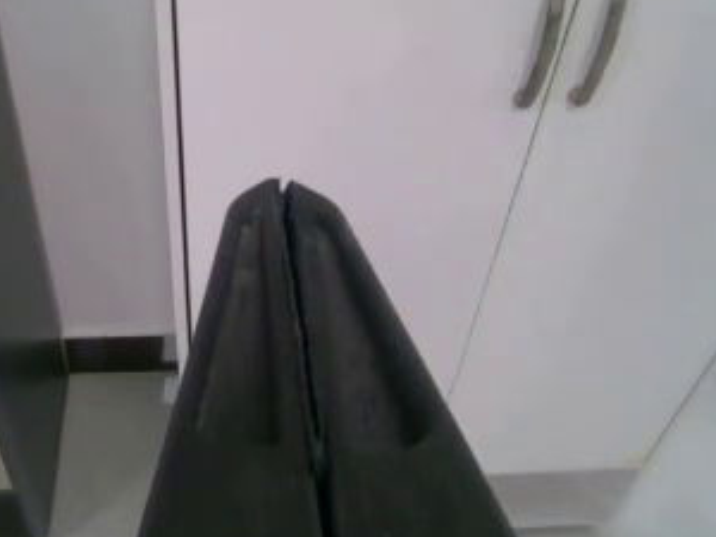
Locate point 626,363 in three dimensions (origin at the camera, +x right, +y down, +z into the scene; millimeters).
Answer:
(235, 85, 766)

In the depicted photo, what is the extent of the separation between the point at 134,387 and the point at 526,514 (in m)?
0.50

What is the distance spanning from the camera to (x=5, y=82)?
71.3cm

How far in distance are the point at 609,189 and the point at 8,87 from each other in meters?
0.54

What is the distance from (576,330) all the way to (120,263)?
520 millimetres

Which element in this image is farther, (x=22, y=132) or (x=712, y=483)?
(x=712, y=483)

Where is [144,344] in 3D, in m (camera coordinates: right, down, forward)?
(-0.289, 0.103, 1.028)

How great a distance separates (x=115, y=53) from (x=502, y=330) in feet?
1.46

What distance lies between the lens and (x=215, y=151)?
0.52 meters

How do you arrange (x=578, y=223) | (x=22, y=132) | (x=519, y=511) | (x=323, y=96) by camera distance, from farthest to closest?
(x=519, y=511) > (x=22, y=132) > (x=578, y=223) > (x=323, y=96)

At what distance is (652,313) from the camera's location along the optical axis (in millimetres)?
719

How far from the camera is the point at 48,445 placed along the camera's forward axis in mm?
885

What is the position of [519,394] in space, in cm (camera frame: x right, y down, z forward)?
(14.4, 11.8, 77.8)

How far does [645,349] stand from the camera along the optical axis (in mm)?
755

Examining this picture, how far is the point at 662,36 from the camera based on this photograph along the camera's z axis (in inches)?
20.61

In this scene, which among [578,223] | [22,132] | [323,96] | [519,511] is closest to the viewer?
[323,96]

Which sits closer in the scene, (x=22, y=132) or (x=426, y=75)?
(x=426, y=75)

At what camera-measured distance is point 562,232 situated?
0.63m

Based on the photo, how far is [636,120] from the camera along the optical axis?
0.57 meters

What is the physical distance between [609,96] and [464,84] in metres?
0.10

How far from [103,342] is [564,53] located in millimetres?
718

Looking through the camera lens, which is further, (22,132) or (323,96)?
(22,132)

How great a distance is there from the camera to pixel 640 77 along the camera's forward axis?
21.32 inches
